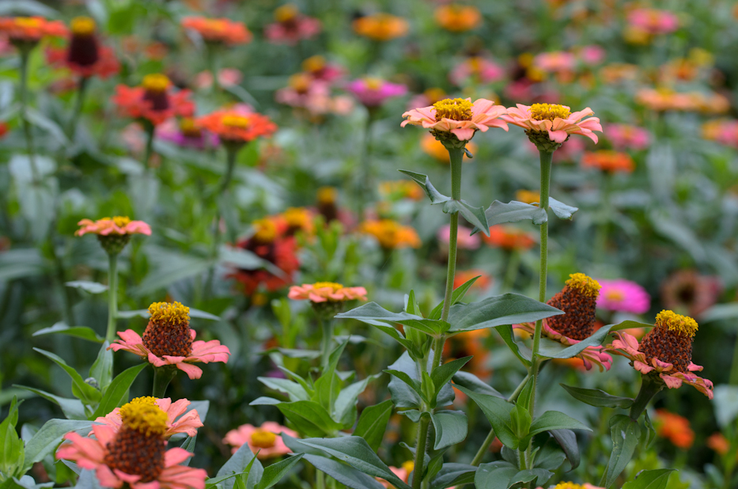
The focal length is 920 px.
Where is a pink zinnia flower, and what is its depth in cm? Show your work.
Pixel: (172, 340)
Endpoints: (118, 332), (227, 356)
Apparent size = sqrt((227 - 118)^2 + (356 - 332)^2) = 112 px
Physical size: about 5.0 cm
Distance = focal length * physical size / apparent size = 920 * 5.0 / 112 = 41.1 cm
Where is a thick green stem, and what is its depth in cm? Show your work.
Pixel: (111, 297)
Endpoints: (111, 343), (112, 254)
Apparent size = sqrt((112 - 111)^2 + (343 - 254)^2) = 89 px
Physical size: about 4.7 cm
Distance = focal length * physical size / apparent size = 920 * 4.7 / 89 = 48.6 cm
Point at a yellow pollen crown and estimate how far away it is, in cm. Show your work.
Pixel: (144, 418)
Endpoints: (120, 409), (166, 426)
Apparent size = sqrt((166 - 120)^2 + (426 - 409)^2) = 49 px
Physical size: about 1.9 cm
Distance = focal length * physical size / apparent size = 920 * 1.9 / 49 = 35.7 cm
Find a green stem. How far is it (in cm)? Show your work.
Pixel: (24, 113)
Endpoints: (20, 50), (35, 183)
Apparent size = sqrt((35 - 20)^2 + (183 - 50)^2) = 134 px
Physical size: about 10.1 cm
Distance = focal length * physical size / apparent size = 920 * 10.1 / 134 = 69.3 cm
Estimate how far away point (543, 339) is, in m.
0.433
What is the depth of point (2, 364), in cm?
72.2
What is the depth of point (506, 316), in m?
0.396
